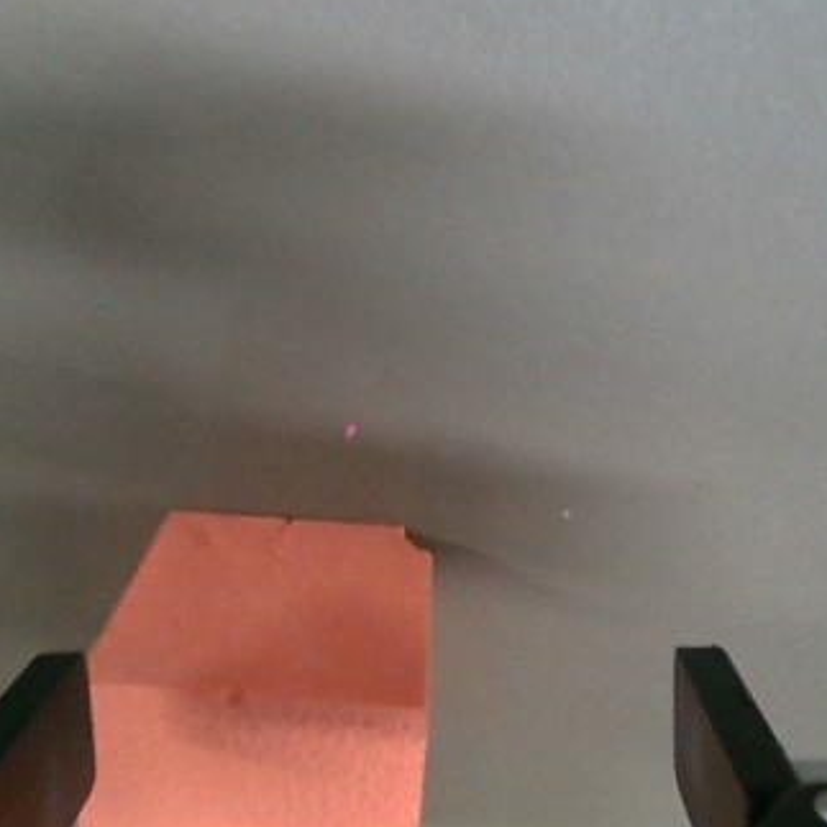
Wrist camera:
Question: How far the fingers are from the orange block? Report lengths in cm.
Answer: 2.4

